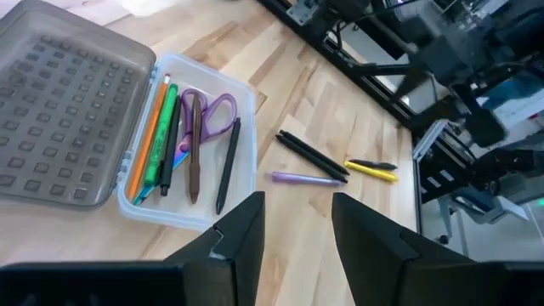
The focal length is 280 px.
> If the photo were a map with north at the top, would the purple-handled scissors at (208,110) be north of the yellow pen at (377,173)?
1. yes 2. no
1.
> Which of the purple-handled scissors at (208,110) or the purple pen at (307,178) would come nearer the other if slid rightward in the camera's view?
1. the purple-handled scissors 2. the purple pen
1.
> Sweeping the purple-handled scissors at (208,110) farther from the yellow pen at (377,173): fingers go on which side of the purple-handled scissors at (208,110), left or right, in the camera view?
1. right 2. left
1.
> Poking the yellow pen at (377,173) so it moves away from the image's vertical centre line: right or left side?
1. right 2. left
2.
